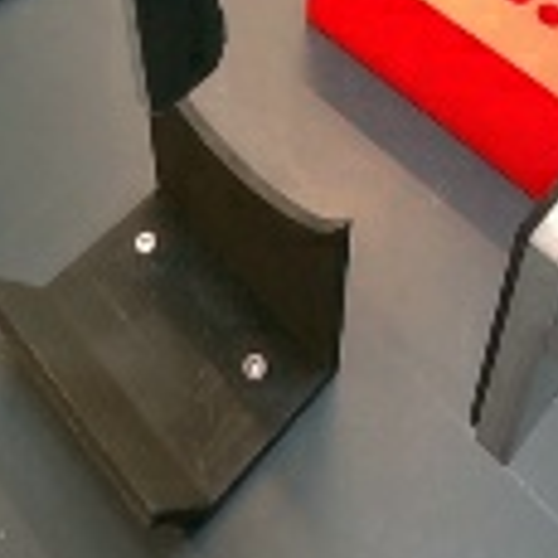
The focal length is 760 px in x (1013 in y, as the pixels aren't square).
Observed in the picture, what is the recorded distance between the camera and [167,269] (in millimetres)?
363

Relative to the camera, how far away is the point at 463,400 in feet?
1.104

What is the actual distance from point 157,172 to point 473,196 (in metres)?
0.162

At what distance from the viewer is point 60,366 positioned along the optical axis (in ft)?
1.009

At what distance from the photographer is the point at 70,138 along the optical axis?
1.366 ft

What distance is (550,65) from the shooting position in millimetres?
370

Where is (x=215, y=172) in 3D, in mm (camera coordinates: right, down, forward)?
(-27, -34, 335)

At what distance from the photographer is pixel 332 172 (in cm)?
40.6

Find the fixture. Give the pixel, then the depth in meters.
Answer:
[177,346], 0.341 meters

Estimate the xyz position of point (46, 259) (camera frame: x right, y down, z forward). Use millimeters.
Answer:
(-114, -7, 375)

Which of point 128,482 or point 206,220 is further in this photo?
point 206,220

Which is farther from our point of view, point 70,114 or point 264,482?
point 70,114

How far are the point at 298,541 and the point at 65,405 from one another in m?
0.101

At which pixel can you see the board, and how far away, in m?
(463, 16), 0.388 m

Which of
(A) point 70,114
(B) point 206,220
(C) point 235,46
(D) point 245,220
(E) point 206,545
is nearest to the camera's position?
(E) point 206,545

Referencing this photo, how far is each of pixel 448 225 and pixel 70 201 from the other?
0.636 ft

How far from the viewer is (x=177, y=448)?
31.6 centimetres

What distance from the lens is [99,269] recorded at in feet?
1.190

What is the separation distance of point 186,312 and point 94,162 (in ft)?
0.323
